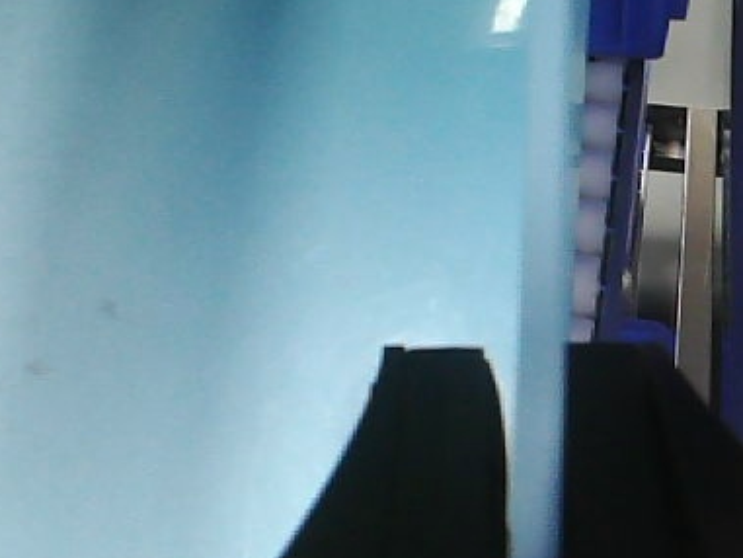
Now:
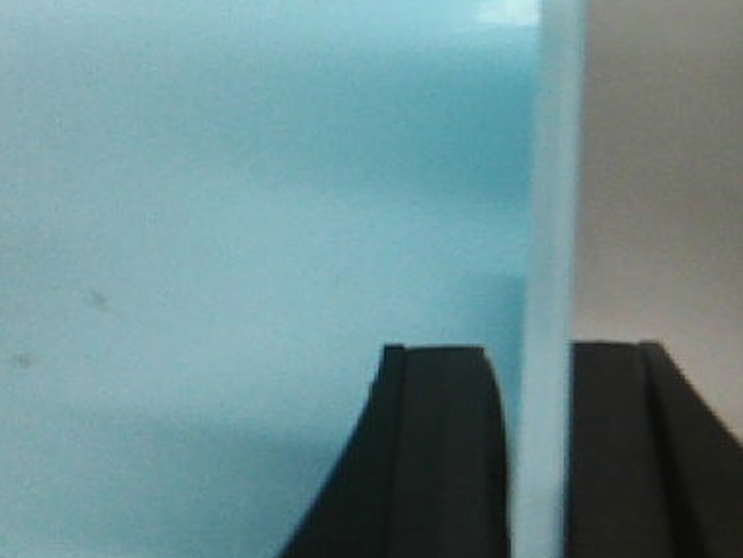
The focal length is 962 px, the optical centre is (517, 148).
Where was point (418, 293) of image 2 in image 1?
hidden
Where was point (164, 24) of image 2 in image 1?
[120, 132]
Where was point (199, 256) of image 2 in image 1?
[153, 384]
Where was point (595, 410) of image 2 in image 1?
on the gripper
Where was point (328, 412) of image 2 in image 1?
out of view
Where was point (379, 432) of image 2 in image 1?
on the gripper
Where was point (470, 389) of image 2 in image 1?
on the gripper
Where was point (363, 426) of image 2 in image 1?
on the gripper
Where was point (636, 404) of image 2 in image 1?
on the gripper
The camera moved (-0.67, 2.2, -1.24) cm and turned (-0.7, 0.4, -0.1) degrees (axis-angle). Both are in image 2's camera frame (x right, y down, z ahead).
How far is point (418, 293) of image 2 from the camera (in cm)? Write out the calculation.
Match in image 1: hidden, so can't triangulate
Depth by eye ≈ 20.3 cm
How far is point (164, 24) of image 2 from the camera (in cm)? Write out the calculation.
Match in image 1: (120, 132)
Lens distortion: small
Corrected for the turn = (120, 132) rotated by (0.7, -0.4, 0.1) degrees = (112, 119)
Disparity in y = 119 - 24 = 95 px
Pixels from centre = 119 - 148 = -29 px
Depth = (focal length * move down - pixels from centre * move ahead) / disparity = (962 * 2.2 - (-29) * (-1.24)) / 95 = (2116.4 - 35.96) / 95 = 2080.44 / 95 = 21.9 cm
